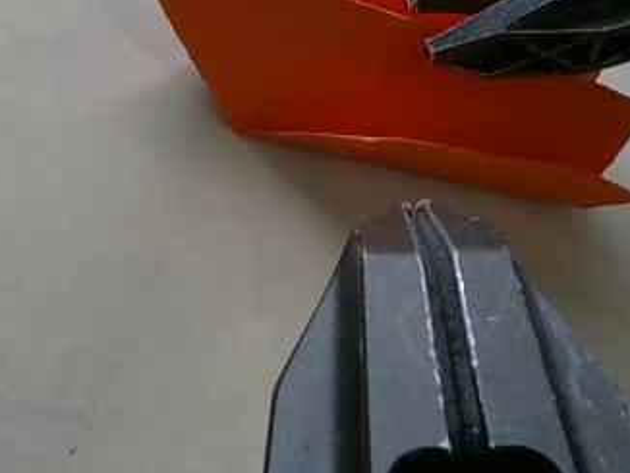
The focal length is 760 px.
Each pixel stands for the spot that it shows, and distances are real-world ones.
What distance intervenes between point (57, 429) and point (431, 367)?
0.334ft

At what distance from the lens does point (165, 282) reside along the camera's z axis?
17.0 cm

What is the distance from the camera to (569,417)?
0.210ft

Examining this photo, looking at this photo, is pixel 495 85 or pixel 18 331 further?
pixel 495 85

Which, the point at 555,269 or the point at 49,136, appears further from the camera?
the point at 555,269

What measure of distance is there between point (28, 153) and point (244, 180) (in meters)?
0.05

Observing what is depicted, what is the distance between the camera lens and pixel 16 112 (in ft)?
0.58

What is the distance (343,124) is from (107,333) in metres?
0.08

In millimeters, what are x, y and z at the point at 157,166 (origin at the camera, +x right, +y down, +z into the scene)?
(-38, -17, 184)

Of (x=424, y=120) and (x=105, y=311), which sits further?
(x=424, y=120)

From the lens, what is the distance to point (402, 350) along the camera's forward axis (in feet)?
0.22

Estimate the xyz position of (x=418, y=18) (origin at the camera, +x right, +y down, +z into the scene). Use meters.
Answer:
(0.026, -0.055, 0.187)

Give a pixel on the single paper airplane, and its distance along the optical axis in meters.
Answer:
(377, 78), 0.193 meters

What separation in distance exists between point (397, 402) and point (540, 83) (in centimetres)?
15.7

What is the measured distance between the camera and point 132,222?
174 millimetres

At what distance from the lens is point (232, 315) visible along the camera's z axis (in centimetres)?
17.2

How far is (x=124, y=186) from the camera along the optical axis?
178mm

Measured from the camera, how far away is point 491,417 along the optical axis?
6.2 centimetres
